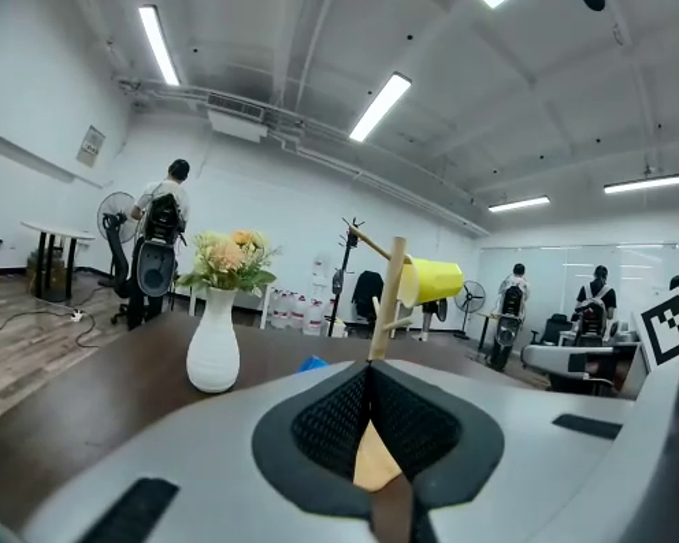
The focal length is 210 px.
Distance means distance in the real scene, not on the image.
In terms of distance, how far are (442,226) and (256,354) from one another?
4682mm

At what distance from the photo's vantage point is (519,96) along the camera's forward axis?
58.93 inches

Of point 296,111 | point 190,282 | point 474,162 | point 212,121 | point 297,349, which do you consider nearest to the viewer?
point 190,282

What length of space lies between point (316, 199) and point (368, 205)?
983mm

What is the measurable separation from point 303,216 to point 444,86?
9.365ft

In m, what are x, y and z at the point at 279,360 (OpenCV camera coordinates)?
(-0.165, 0.243, 0.541)

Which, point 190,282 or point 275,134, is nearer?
point 190,282

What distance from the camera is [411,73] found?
5.974 feet

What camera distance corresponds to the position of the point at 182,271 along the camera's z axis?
283.8cm

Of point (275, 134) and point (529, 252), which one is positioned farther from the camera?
point (529, 252)

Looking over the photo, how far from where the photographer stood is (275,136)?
8.842ft

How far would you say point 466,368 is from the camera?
0.655 meters

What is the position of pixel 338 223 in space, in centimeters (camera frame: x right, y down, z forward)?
(-2.0, -83.9, 354.8)

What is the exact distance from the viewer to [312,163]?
3.369 meters

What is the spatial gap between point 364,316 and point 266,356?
115.71 inches

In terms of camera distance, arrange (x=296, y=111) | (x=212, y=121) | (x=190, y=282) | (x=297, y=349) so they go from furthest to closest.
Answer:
(x=296, y=111)
(x=212, y=121)
(x=297, y=349)
(x=190, y=282)

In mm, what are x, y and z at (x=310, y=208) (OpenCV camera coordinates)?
(-510, -1060, 3395)

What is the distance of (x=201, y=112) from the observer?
257.5 centimetres

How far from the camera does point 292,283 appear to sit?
335.2 centimetres

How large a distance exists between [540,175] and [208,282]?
15.837 feet

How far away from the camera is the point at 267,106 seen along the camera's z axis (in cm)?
216.7

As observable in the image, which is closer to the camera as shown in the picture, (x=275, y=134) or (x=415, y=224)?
(x=275, y=134)

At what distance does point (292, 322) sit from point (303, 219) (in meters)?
1.652
